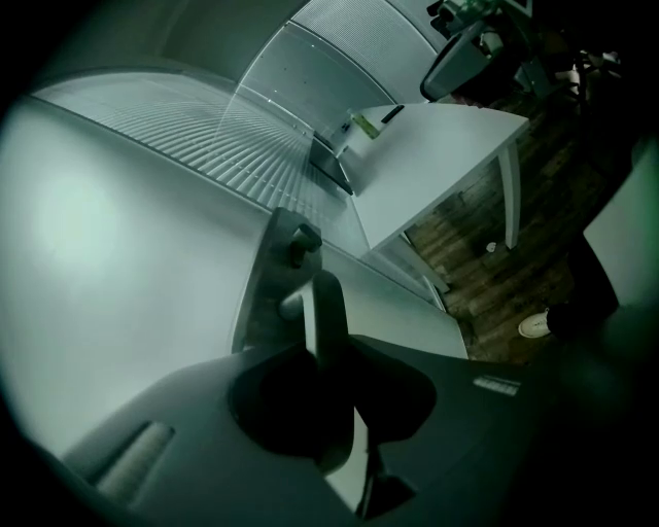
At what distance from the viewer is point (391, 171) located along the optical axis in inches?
19.87

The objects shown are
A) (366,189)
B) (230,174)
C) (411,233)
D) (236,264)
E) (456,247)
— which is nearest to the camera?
(236,264)

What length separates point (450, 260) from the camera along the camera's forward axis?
86.5 cm

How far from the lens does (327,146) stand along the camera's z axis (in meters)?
1.349

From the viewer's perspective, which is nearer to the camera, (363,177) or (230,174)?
(230,174)

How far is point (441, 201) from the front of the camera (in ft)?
1.089

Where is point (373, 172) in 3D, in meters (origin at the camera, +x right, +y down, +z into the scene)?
(0.190, -0.383, 0.605)

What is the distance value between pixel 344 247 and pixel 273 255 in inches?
10.92

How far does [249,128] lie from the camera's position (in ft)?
1.603

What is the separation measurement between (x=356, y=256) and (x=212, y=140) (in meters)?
0.499

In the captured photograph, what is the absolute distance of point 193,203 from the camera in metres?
0.173

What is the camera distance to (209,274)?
15.9cm

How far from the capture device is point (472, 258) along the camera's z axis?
753 mm

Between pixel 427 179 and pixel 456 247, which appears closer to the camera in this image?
pixel 427 179

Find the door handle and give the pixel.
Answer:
(314, 310)

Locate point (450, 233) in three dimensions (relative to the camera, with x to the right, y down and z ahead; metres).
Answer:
(0.849, -0.194, 0.918)

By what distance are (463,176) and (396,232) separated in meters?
0.226

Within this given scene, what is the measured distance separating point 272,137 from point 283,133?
252 mm
